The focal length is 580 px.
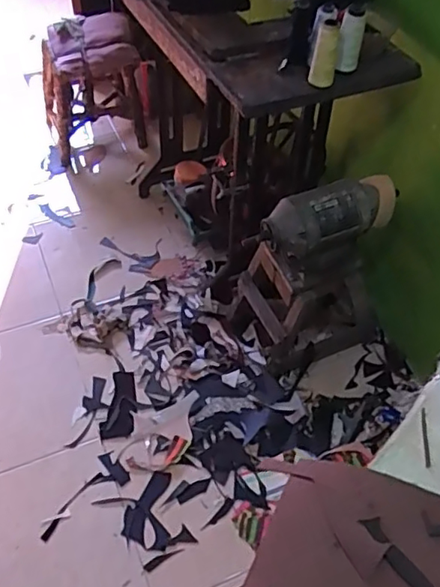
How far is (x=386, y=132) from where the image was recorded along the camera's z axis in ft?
4.754

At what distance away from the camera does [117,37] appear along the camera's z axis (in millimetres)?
2012

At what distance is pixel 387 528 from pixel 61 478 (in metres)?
0.977

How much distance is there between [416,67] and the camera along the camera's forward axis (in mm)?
1177

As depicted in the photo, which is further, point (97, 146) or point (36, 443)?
point (97, 146)

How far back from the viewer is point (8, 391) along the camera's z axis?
149.3 centimetres

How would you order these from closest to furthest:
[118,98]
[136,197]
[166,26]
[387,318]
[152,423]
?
[166,26] → [152,423] → [387,318] → [136,197] → [118,98]

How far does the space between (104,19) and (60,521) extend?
1676mm

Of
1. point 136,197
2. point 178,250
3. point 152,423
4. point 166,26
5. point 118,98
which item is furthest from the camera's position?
point 118,98

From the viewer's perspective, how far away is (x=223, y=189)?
146.1cm

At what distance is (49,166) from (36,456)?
3.807 ft

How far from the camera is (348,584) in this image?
1.650ft

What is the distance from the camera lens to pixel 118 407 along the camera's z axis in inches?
57.31

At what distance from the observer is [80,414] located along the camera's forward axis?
4.755 feet

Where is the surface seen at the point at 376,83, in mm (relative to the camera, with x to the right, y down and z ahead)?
(313, -420, 1151)

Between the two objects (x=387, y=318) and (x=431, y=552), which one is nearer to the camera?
(x=431, y=552)

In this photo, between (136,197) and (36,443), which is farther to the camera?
(136,197)

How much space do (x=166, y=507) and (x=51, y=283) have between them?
0.768m

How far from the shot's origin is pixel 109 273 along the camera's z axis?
177.5 cm

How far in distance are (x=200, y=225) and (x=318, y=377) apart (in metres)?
0.596

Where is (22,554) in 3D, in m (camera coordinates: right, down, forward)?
(-0.411, 0.540, 1.220)

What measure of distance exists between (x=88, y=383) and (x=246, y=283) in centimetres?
48.5

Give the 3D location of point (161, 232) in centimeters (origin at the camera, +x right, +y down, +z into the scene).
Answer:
(-19.6, -20.3, 193.0)
